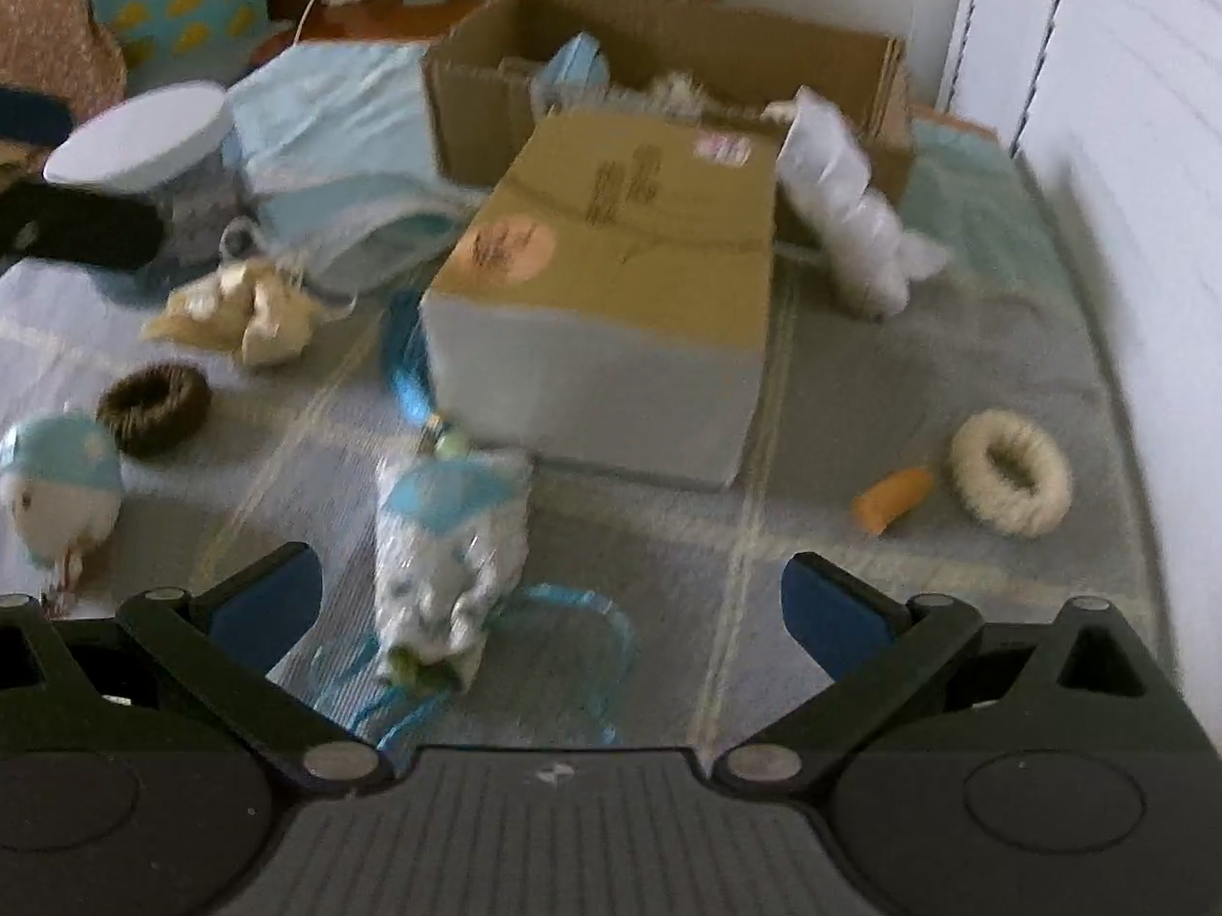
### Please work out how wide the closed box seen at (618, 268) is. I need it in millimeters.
92 millimeters or so.

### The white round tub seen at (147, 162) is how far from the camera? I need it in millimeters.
I'd say 253 millimeters.

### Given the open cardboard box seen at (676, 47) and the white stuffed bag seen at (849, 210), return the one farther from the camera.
Looks like the open cardboard box.

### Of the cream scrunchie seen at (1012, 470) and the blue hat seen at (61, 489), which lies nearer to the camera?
Should be the blue hat.

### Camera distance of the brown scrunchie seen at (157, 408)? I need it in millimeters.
230 millimeters or so.

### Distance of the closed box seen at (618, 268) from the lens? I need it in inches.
Looks like 7.8 inches.

